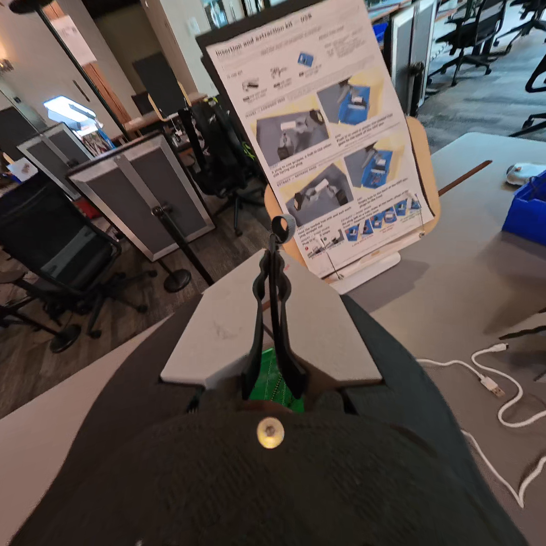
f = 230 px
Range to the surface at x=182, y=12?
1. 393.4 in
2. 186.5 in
2
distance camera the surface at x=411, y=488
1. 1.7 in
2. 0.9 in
1
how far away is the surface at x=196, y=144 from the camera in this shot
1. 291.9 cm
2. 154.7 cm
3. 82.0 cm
2
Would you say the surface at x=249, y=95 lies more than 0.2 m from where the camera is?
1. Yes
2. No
1
